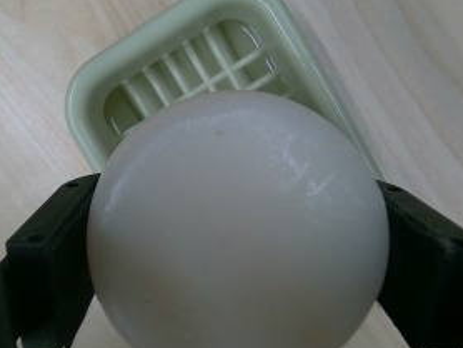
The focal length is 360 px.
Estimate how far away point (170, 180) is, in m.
0.07
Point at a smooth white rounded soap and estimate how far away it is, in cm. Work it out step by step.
Position in the image: (238, 217)
Endpoints: (89, 230), (387, 230)
Span in pixels = 387 - 89 = 298 px
Actual span: about 6.4 cm
Distance = focal length * actual span / span in pixels = 360 * 6.4 / 298 = 7.7 cm
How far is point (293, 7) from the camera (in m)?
0.14
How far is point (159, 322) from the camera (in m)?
0.07
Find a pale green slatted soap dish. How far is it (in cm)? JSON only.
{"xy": [222, 42], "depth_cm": 13.8}
